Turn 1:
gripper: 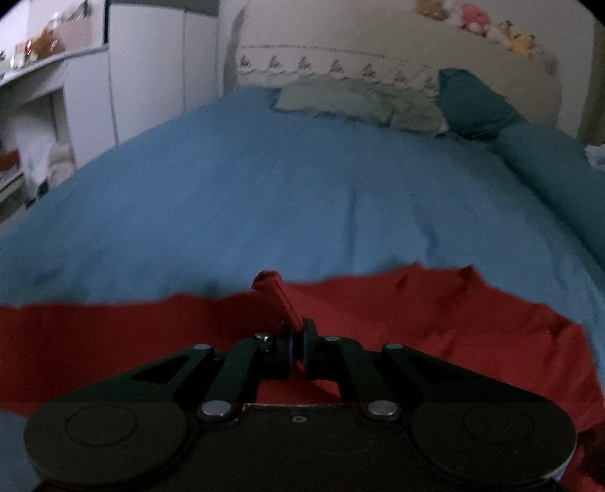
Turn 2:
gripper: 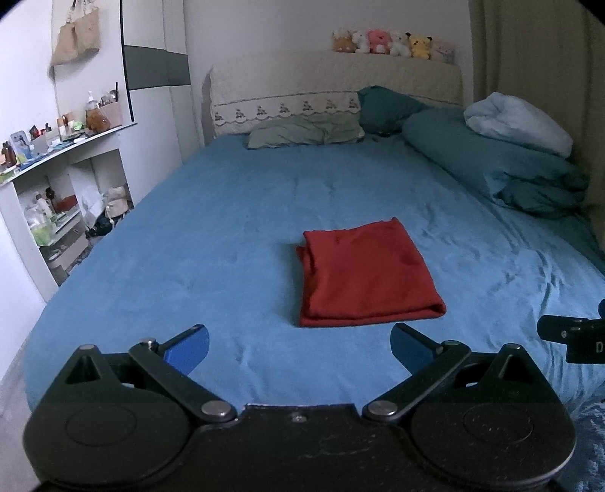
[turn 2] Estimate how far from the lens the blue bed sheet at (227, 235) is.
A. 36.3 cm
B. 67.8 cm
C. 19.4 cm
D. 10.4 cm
B. 67.8 cm

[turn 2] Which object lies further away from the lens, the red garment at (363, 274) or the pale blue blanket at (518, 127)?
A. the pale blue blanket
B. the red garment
A. the pale blue blanket

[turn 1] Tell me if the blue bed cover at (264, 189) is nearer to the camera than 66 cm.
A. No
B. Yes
B. Yes

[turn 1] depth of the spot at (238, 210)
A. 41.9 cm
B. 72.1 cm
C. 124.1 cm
A. 41.9 cm

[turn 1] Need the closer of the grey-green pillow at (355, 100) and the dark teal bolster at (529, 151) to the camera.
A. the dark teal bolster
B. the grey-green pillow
A. the dark teal bolster

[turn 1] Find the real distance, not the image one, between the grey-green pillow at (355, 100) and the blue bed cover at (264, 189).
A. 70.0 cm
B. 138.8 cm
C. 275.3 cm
A. 70.0 cm

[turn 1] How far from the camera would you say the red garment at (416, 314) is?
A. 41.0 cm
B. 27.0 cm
B. 27.0 cm

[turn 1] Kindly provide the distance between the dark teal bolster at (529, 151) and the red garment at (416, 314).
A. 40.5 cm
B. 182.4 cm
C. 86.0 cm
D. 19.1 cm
C. 86.0 cm

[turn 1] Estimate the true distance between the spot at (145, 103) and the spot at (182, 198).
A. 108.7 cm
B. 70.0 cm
B. 70.0 cm

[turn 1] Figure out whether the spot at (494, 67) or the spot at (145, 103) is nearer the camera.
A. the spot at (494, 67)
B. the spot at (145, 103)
B. the spot at (145, 103)

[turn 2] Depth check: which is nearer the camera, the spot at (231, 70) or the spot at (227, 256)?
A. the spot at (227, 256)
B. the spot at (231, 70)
A. the spot at (227, 256)

